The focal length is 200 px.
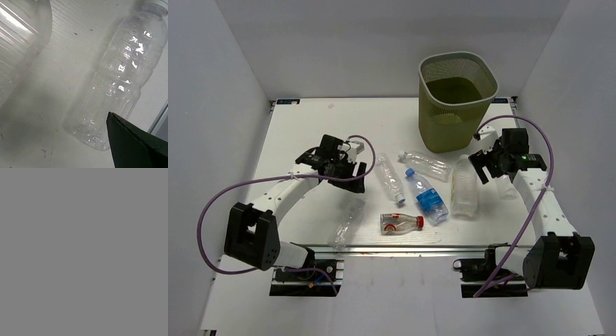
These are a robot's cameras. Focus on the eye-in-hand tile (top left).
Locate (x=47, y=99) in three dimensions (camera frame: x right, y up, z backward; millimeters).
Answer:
(-51, -21, -278)

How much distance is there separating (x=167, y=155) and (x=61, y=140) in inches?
9.55

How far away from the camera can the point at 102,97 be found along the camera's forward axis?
0.306 m

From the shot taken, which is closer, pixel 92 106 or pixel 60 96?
pixel 60 96

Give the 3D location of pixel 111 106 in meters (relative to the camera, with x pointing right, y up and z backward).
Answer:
(0.041, -0.035, -0.314)

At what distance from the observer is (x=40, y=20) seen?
0.185 metres

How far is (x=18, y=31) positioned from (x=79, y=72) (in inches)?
4.91

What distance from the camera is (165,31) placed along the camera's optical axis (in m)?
0.296

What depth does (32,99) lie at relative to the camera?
270 millimetres

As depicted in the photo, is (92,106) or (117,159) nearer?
(117,159)

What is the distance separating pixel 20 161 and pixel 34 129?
55mm

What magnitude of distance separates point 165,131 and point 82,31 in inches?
9.22

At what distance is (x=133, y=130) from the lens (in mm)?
109

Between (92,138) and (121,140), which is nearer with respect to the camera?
(121,140)

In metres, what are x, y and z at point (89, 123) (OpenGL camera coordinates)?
(0.008, -0.061, -0.309)

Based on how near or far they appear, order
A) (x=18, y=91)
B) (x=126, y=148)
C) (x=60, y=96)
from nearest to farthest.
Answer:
1. (x=126, y=148)
2. (x=18, y=91)
3. (x=60, y=96)

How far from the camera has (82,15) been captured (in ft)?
0.872

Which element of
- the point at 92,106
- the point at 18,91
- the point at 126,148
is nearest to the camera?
the point at 126,148

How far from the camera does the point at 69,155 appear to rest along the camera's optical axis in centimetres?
31.3

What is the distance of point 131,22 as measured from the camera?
29.1 centimetres

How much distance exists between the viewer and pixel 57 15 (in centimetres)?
25.6

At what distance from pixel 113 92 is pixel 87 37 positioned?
0.091 metres

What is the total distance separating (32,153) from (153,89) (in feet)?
0.700
